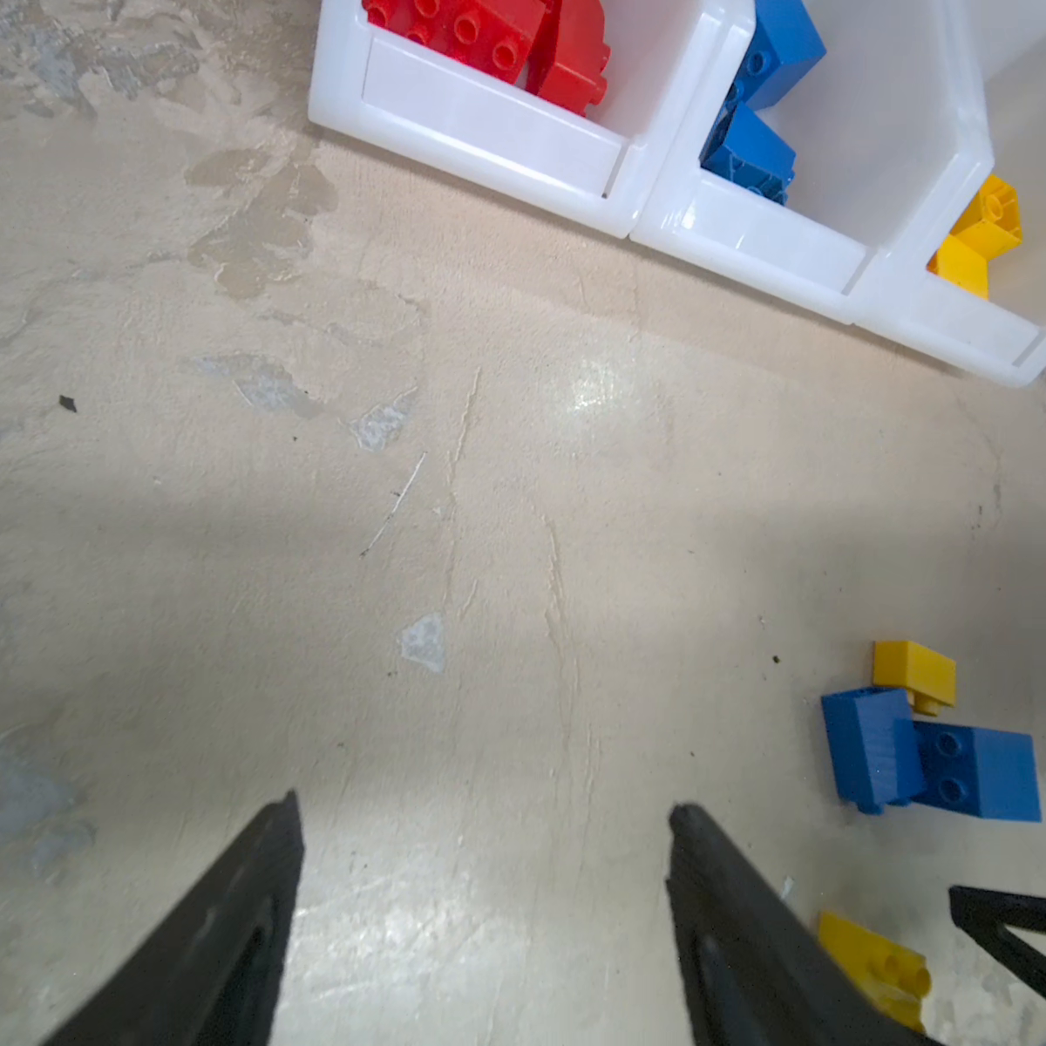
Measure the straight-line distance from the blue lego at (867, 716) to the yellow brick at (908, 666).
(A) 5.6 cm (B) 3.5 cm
(B)
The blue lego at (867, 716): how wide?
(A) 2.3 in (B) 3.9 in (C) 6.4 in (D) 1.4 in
(D)
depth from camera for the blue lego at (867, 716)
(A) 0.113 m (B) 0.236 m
(B)
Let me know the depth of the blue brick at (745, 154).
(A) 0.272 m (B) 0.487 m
(A)
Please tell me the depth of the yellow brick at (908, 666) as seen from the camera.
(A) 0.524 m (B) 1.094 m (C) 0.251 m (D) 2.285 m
(C)
